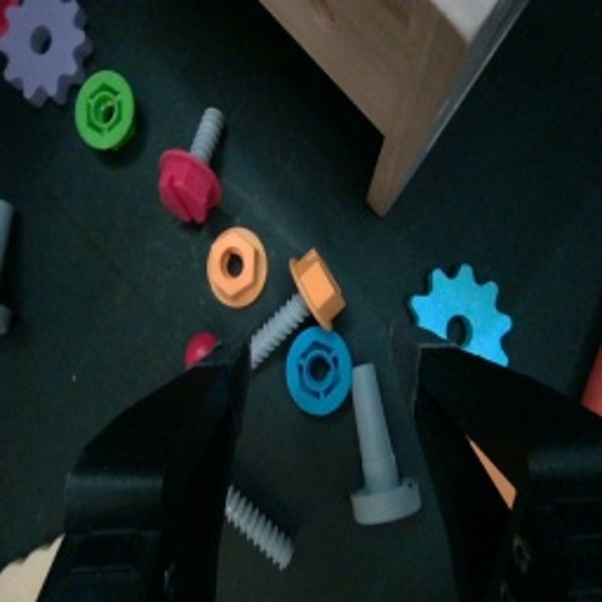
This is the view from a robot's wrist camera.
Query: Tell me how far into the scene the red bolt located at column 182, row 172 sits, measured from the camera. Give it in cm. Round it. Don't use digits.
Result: Fifteen centimetres
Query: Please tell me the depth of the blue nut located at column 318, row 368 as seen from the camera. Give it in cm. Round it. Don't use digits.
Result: Seventeen centimetres
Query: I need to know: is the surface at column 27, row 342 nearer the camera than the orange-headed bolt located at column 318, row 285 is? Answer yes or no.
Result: No
